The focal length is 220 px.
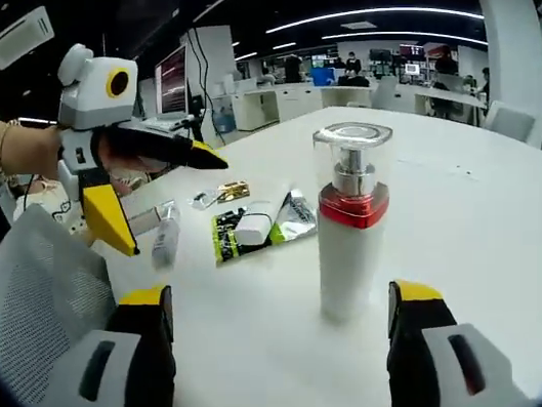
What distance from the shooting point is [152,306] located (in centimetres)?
8.2

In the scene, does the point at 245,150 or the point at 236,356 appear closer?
the point at 236,356

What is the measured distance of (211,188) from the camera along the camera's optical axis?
46.4 centimetres

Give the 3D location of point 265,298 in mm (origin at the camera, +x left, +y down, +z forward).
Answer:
(6, 102, 216)

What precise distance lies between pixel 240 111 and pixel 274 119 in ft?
2.33

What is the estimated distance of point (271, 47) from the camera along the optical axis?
4.76 m

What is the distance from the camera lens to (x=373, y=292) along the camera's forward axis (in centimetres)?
19.4

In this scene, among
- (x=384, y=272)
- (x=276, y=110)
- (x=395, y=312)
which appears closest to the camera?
(x=395, y=312)

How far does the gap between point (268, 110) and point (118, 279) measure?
403.7cm

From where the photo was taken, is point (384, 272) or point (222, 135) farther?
point (222, 135)

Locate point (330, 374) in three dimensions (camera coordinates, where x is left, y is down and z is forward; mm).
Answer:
(-47, 144, 134)

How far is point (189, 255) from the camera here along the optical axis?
0.29m

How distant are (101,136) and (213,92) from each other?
440.4 centimetres

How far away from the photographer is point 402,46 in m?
3.27

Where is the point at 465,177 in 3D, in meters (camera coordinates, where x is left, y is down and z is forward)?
(-0.406, -0.047, 0.315)

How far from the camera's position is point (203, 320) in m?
0.20

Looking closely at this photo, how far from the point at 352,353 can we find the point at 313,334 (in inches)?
1.66

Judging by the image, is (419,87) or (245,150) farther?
(419,87)

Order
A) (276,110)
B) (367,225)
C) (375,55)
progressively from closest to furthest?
1. (367,225)
2. (276,110)
3. (375,55)

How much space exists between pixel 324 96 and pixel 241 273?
2774mm

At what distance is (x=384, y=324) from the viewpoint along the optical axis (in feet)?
0.53

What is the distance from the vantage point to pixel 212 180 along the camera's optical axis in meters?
0.50

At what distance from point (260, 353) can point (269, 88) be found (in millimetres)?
3717
